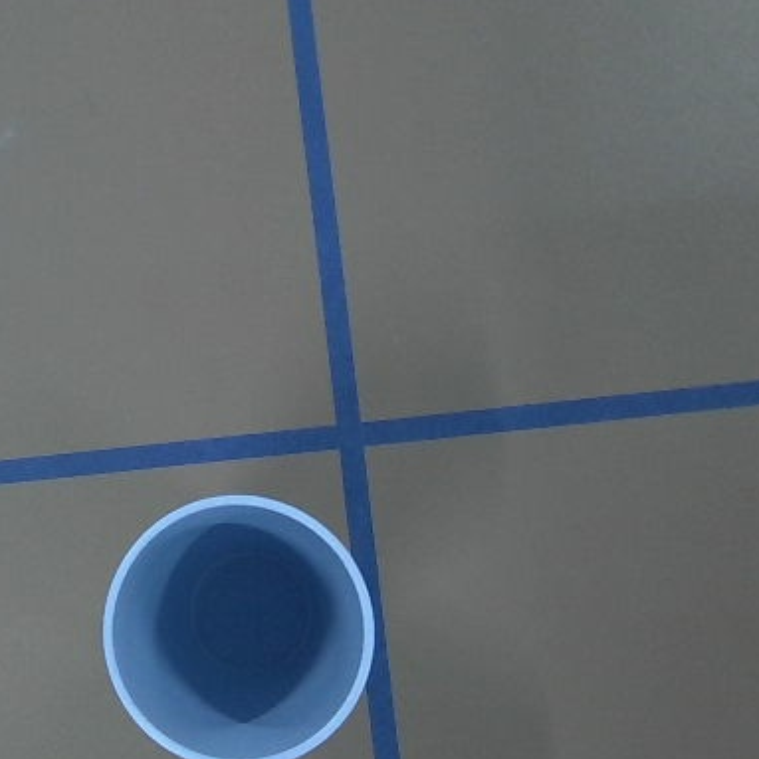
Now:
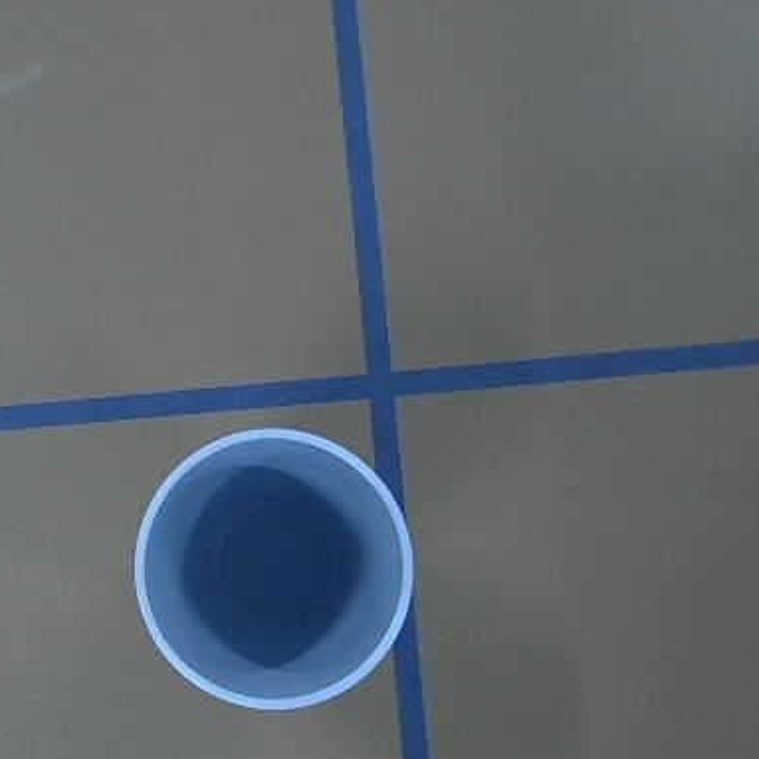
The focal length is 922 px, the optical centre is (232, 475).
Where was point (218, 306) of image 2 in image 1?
[190, 360]
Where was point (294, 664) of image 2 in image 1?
[265, 719]
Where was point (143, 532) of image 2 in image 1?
[111, 598]
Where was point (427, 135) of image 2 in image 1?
[390, 191]
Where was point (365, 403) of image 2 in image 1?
[335, 453]
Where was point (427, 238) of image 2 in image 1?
[392, 291]
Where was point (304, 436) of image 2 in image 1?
[268, 503]
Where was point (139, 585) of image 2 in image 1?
[108, 652]
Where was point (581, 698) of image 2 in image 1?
[553, 740]
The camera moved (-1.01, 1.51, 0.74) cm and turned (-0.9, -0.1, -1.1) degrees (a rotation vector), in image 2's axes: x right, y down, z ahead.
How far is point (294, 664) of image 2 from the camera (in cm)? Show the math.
Same point in image 1: (265, 719)
Lens distortion: small
Without the rotation = (265, 719) rotated by (0.9, 0.1, 1.1) degrees = (262, 704)
Disparity in y = 704 - 664 = 40 px
Pixels from centre = 704 - 475 = 229 px
Depth = (focal length * move down - pixels from centre * move ahead) / disparity = (922 * 1.51 - 229 * 0.74) / 40 = (1392.22 - 169.46) / 40 = 1222.76 / 40 = 30.6 cm
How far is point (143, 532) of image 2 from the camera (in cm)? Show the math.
Same point in image 1: (111, 598)
Lens distortion: small
Without the rotation = (111, 598) rotated by (0.9, 0.1, 1.1) degrees = (111, 581)
Disparity in y = 581 - 532 = 49 px
Pixels from centre = 581 - 475 = 106 px
Depth = (focal length * move down - pixels from centre * move ahead) / disparity = (922 * 1.51 - 106 * 0.74) / 49 = (1392.22 - 78.44) / 49 = 1313.78 / 49 = 26.8 cm
